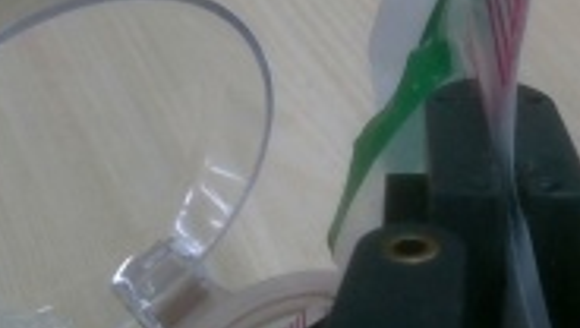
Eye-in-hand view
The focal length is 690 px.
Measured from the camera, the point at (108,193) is 29.3 cm away.
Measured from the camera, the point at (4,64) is 32.4 cm away.
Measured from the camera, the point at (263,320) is 17.2 cm away.
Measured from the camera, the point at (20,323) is 14.7 cm away.
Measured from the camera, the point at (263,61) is 31.1 cm away.
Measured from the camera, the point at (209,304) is 17.3 cm away.
